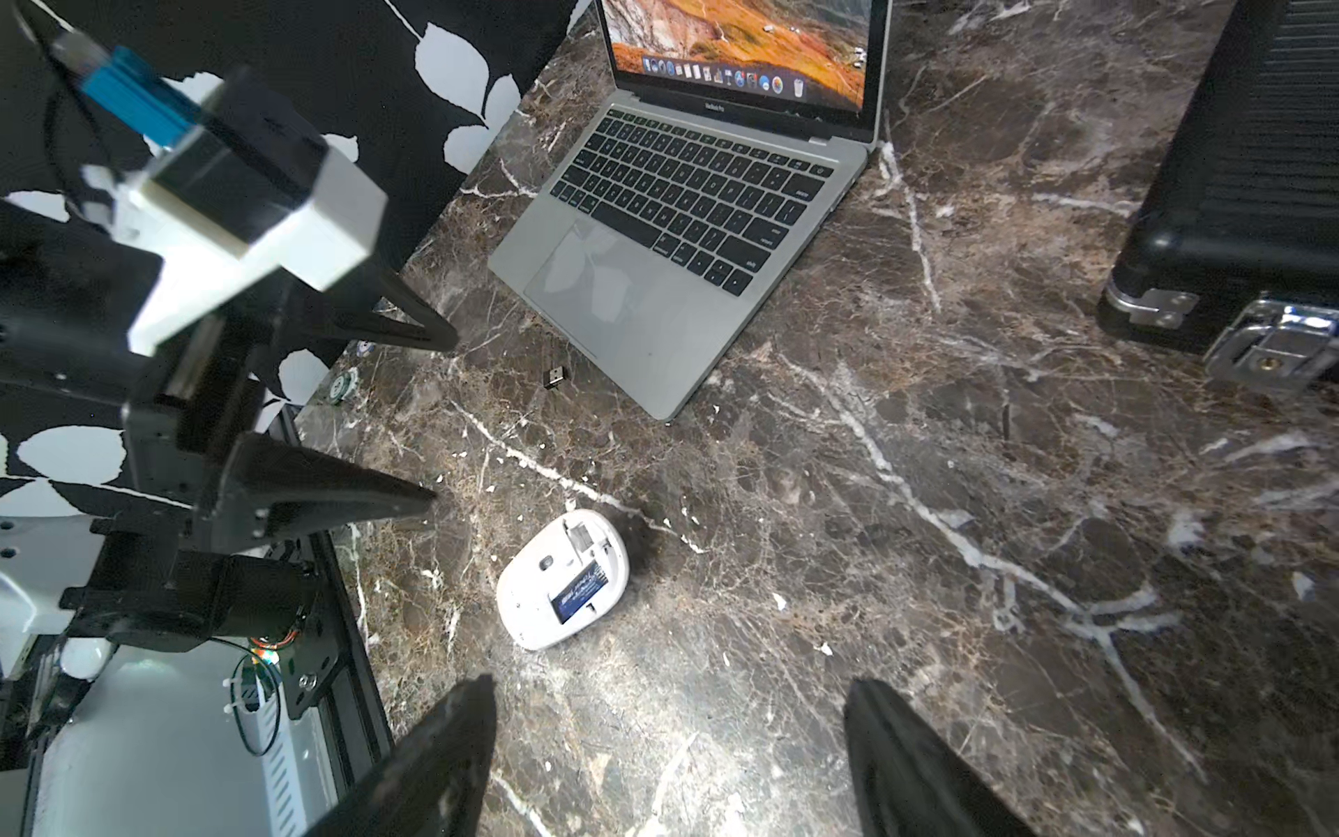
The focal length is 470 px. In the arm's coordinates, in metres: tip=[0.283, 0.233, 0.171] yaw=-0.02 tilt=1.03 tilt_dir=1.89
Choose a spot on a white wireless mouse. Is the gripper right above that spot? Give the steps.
White wireless mouse: at (565, 579)
Going straight down, the gripper lands at: (830, 695)
Error right in the image ≈ -0.136 m
Error up in the image ≈ 0.054 m
Image right, in the arm's axes = (cos(yaw), sin(yaw)) = (cos(-0.02), sin(-0.02)) = (1.000, -0.020)
Image up, in the arm's axes = (-sin(yaw), cos(yaw)) = (0.020, 1.000)
Move = error right × image right + error up × image up = -0.136 × (1.000, -0.020) + 0.054 × (0.020, 1.000) = (-0.135, 0.057) m
Target = tip + move = (0.283, 0.233) + (-0.135, 0.057) = (0.148, 0.290) m
Length of the move = √((-0.135)² + 0.057²) = 0.147 m
Lined up (within 0.02 m)? 0.147 ≥ 0.02, so no
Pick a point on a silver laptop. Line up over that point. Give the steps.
Silver laptop: at (708, 169)
Going straight down, the gripper lands at: (830, 695)
Error right in the image ≈ -0.037 m
Error up in the image ≈ 0.343 m
Image right, in the arm's axes = (cos(yaw), sin(yaw)) = (cos(-0.02), sin(-0.02)) = (1.000, -0.020)
Image up, in the arm's axes = (-sin(yaw), cos(yaw)) = (0.020, 1.000)
Move = error right × image right + error up × image up = -0.037 × (1.000, -0.020) + 0.343 × (0.020, 1.000) = (-0.030, 0.344) m
Target = tip + move = (0.283, 0.233) + (-0.030, 0.344) = (0.253, 0.577) m
Length of the move = √((-0.030)² + 0.344²) = 0.345 m
Lined up before the move (within 0.02 m)? 0.345 ≥ 0.02, so no
